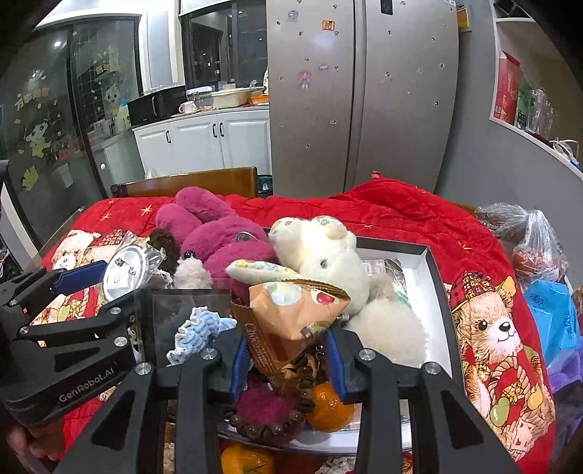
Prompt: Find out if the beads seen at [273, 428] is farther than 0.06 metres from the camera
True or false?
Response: true

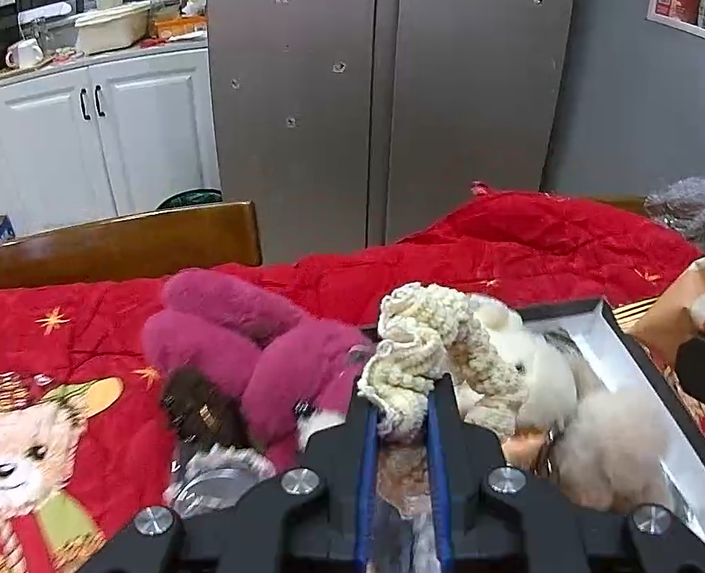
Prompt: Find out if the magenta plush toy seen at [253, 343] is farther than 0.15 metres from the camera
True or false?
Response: true

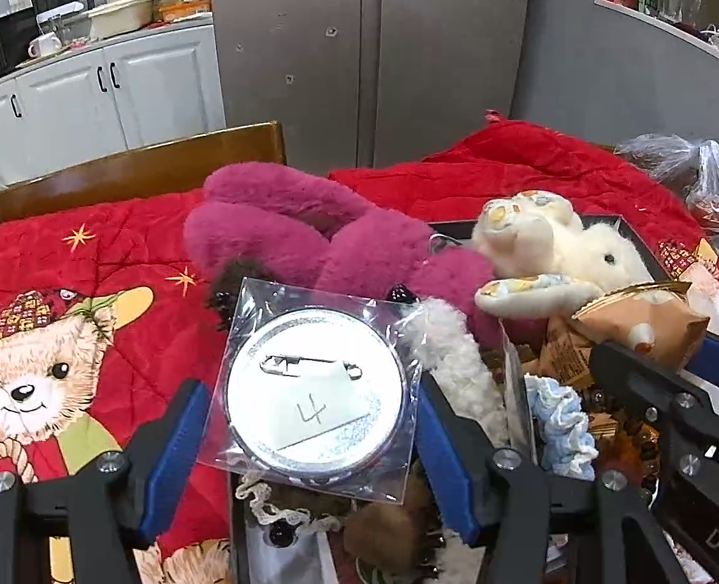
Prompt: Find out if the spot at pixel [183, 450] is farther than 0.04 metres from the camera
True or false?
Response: true

